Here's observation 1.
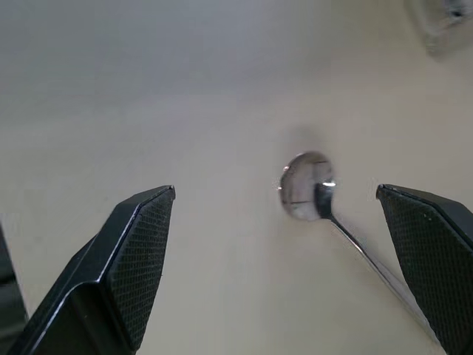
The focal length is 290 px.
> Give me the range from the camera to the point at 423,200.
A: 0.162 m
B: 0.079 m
B
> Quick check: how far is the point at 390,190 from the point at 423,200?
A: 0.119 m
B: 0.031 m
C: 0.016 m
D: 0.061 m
C
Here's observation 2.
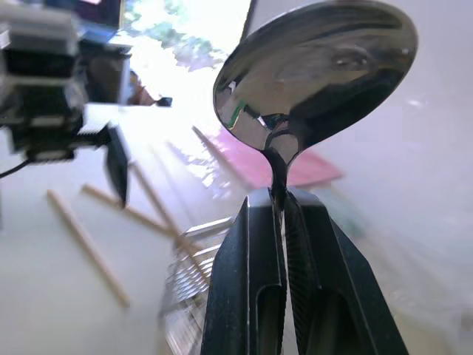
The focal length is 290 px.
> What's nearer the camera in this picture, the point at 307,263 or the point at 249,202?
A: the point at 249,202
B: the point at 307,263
B
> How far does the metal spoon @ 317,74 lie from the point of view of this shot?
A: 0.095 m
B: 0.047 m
A
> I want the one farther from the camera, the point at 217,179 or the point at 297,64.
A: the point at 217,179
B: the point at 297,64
A
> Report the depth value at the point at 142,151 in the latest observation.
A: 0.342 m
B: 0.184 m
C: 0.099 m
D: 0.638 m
D
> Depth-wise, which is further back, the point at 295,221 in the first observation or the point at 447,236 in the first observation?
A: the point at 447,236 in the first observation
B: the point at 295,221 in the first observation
B
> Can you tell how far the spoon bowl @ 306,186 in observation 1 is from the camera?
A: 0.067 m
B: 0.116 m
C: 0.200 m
C
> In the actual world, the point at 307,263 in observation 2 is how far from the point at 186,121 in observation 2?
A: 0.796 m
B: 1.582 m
A
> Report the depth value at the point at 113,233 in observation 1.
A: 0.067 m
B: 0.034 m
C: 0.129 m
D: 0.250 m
A
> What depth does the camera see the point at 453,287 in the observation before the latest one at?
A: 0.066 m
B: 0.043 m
A
